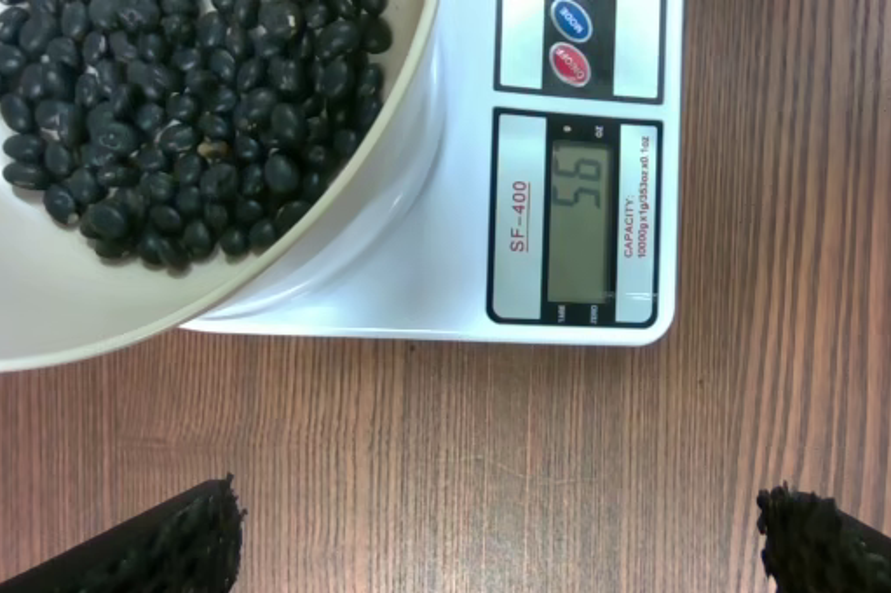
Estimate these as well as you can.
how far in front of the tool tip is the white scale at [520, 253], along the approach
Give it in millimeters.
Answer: 98 millimeters
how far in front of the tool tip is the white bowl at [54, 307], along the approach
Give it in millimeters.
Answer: 47 millimeters
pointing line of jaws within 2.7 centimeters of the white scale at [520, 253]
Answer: yes
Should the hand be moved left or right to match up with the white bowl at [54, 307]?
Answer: left
